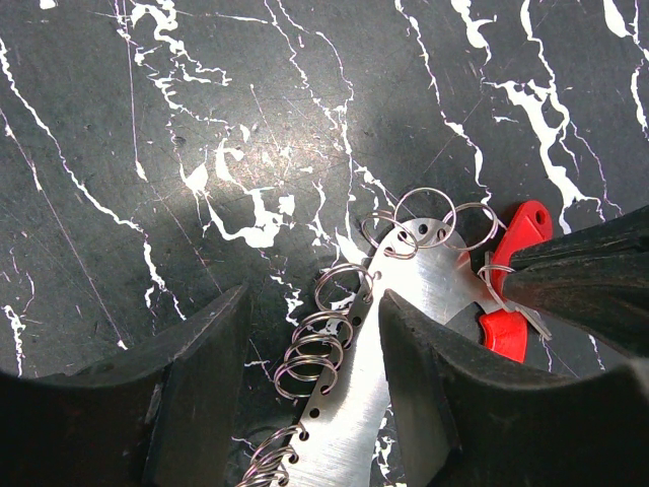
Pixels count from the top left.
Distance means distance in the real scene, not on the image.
point x=29, y=410 to point x=499, y=461 dist - 60 mm.
point x=454, y=369 to point x=194, y=160 dist - 113 mm.
point x=442, y=84 to point x=155, y=24 dist - 111 mm.
lens-to-point x=442, y=84 distance - 161 mm.
point x=499, y=461 range from camera - 57 mm.
